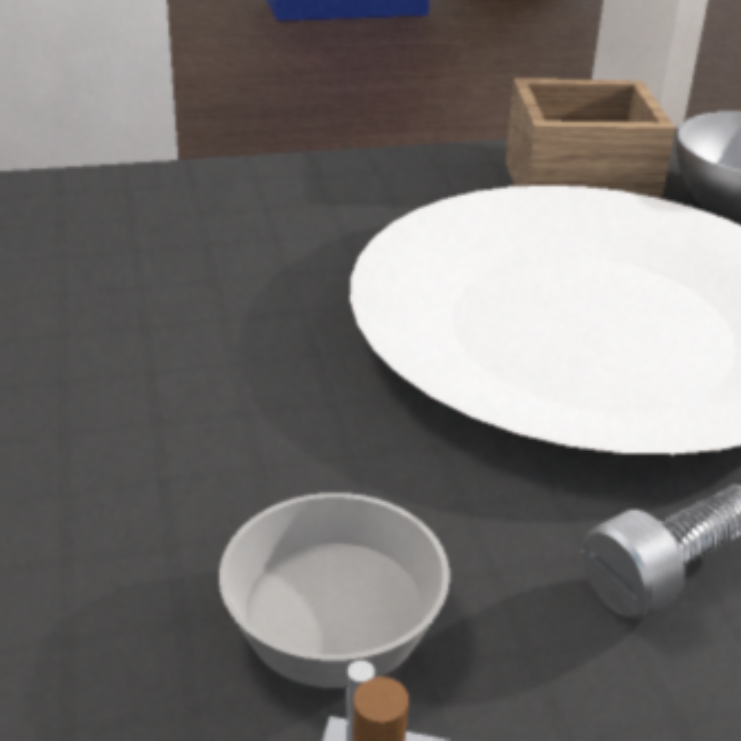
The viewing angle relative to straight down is 55 deg.
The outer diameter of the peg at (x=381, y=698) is 15 millimeters.
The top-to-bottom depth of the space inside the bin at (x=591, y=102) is 52 millimeters.
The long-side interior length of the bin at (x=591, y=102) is 73 millimeters.
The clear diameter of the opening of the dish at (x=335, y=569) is 81 millimeters.
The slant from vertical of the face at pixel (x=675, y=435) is 68 deg.
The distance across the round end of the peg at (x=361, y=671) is 8 millimeters.
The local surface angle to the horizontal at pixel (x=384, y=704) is 0 deg.
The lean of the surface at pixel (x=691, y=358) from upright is 90 deg.
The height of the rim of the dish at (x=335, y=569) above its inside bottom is 19 millimeters.
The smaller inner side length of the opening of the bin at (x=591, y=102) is 65 millimeters.
